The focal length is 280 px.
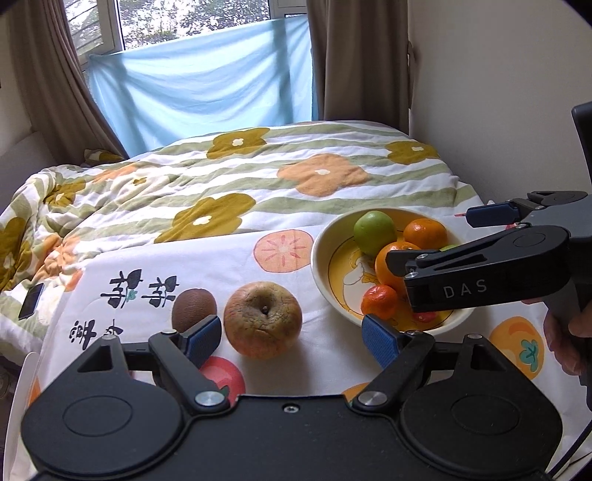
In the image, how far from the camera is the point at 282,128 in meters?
1.138

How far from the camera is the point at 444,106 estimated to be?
0.950m

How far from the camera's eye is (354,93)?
4.036ft

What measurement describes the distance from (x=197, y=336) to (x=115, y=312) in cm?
26.6

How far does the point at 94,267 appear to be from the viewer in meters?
0.366

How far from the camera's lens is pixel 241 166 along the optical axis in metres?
0.944

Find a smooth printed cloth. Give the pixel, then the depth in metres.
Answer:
(222, 266), 0.348 metres

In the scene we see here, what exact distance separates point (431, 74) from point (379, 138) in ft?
1.480

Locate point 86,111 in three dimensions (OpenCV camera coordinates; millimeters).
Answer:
(-1165, -827, 1078)

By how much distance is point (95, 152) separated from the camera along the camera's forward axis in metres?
1.286

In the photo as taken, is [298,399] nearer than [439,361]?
Yes

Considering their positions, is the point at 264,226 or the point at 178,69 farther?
the point at 178,69

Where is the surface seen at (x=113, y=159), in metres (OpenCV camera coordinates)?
(-1.050, -0.576, 1.313)

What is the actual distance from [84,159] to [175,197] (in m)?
1.088

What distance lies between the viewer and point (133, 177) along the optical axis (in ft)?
3.159

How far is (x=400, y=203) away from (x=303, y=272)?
507 mm

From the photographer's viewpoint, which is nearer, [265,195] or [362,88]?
[265,195]

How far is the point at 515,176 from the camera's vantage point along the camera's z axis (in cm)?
66.5

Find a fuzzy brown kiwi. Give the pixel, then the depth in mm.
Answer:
(193, 307), 260 mm

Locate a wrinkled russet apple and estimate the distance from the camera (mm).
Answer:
(263, 320), 220 mm
